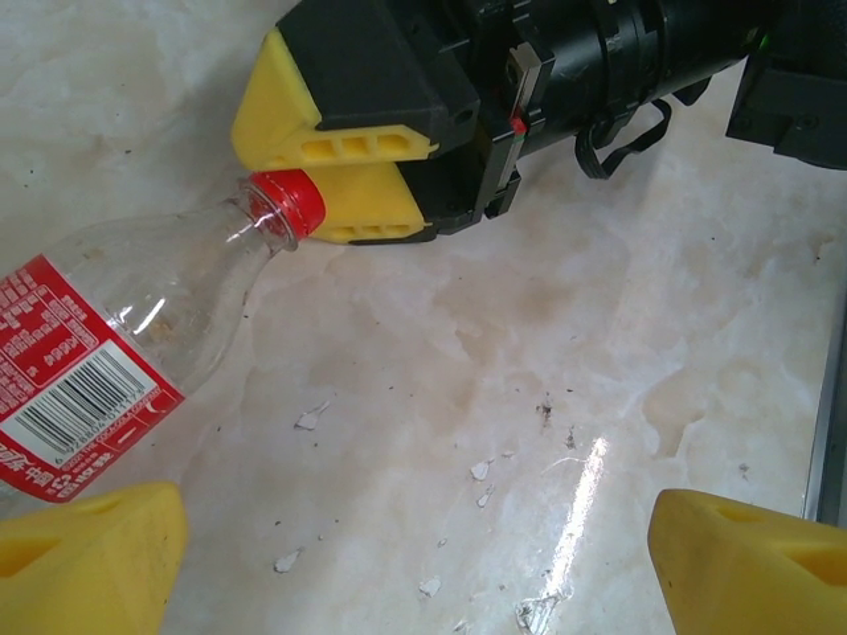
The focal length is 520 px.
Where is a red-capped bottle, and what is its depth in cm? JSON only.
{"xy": [119, 320], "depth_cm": 14.2}
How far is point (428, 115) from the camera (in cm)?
14.7
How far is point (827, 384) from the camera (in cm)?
26.6
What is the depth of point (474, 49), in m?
0.16
